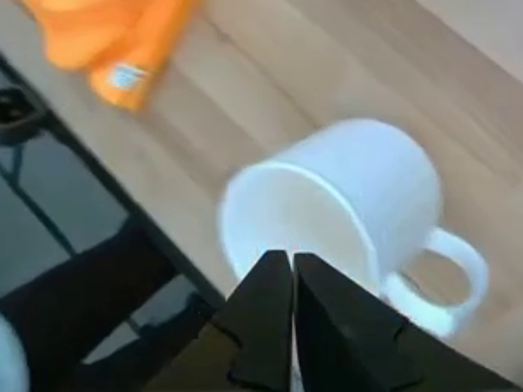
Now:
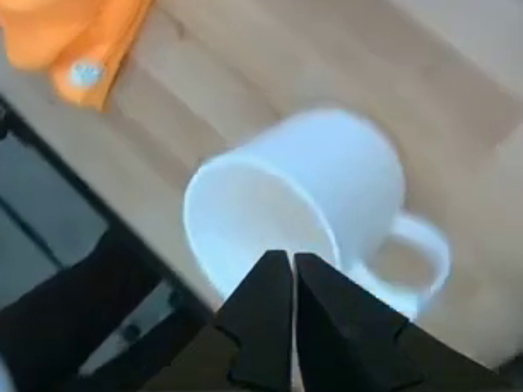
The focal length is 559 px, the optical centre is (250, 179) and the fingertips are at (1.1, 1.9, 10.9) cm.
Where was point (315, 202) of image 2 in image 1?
[355, 213]
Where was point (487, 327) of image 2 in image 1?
[519, 346]
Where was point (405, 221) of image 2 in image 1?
[442, 236]
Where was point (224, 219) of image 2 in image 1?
[261, 226]
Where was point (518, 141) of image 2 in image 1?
out of view
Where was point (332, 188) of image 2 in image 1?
[371, 199]
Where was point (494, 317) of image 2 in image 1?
out of view
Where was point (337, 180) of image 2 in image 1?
[376, 191]
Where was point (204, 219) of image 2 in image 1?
[241, 225]
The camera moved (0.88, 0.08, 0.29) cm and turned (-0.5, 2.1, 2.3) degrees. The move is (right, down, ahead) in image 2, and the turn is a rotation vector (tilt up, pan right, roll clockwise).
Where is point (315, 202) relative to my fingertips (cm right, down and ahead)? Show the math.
Match in image 1: (355, 213)
Lens distortion: small
With the camera's turn undone = (355, 213) rotated by (0.5, -2.1, -2.3) degrees = (335, 204)
Disparity in x = 335 − 315 = 20 px
Pixels from centre = 335 − 250 = 85 px
Depth = (focal length × move right − pixels from centre × move ahead) ÷ disparity = (559 × 0.88 − 85 × 0.29) ÷ 20 = (491.92 − 24.65) ÷ 20 = 467.27 ÷ 20 = 23.4 cm
Right of the camera = (x − centre x) × depth ÷ focal length = (315 − 250) × 23.4 ÷ 559 = 2.7 cm
Down from the camera = (y − centre y) × depth ÷ focal length = (202 − 179) × 23.4 ÷ 559 = 1.0 cm
Offset = (right, down, depth) − fingertips = (2.7, 1.0, 23.4) − (1.1, 1.9, 10.9) = (1.6, -0.9, 12.5) cm
Is that point where the fingertips would close? no
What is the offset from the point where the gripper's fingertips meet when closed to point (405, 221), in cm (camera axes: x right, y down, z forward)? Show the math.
Match in image 1: (442, 236)
Lens distortion: small
With the camera's turn undone = (442, 236) rotated by (0.5, -2.1, -2.3) degrees = (421, 223)
Disparity in x = 421 − 405 = 16 px
Pixels from centre = 421 − 250 = 171 px
Depth = (focal length × move right − pixels from centre × move ahead) ÷ disparity = (559 × 0.88 − 171 × 0.29) ÷ 16 = (491.92 − 49.59) ÷ 16 = 442.33 ÷ 16 = 27.6 cm
Right of the camera = (x − centre x) × depth ÷ focal length = (405 − 250) × 27.6 ÷ 559 = 7.7 cm
Down from the camera = (y − centre y) × depth ÷ focal length = (221 − 179) × 27.6 ÷ 559 = 2.1 cm
Offset = (right, down, depth) − fingertips = (7.7, 2.1, 27.6) − (1.1, 1.9, 10.9) = (6.6, 0.2, 16.7) cm
Is that point where the fingertips would close? no
